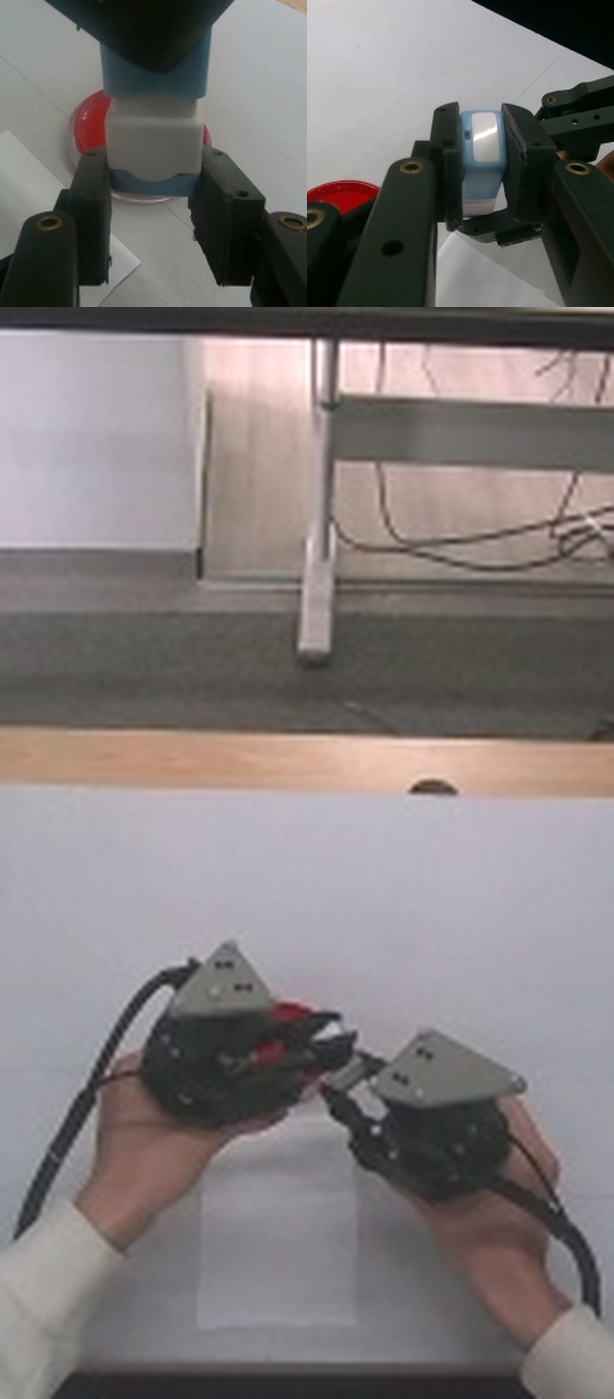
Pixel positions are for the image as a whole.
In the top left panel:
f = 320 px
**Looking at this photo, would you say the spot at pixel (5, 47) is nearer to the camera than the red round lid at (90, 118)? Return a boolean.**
False

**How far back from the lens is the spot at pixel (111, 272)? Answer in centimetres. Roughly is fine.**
14 cm

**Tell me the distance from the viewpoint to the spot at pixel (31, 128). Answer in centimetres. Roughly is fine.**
18 cm

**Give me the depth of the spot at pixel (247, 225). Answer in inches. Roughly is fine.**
3 in

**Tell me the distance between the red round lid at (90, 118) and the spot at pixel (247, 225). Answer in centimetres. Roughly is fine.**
12 cm

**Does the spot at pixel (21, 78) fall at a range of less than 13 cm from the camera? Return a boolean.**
False

